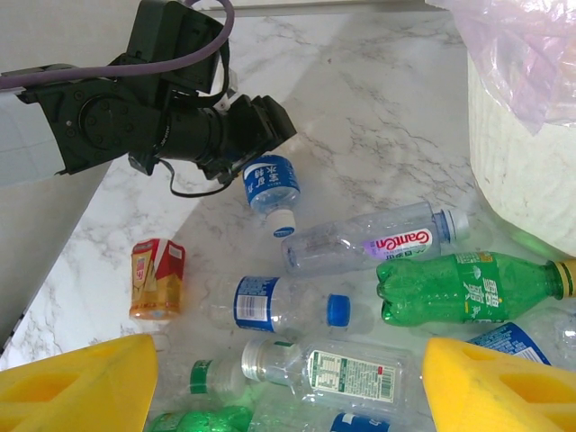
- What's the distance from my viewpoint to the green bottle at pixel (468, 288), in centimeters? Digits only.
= 28.5
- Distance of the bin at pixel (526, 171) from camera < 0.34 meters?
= Yes.
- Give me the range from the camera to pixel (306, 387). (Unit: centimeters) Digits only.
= 31.1
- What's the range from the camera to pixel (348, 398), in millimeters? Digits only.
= 290
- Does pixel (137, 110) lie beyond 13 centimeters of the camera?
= Yes.
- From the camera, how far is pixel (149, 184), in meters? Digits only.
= 0.564
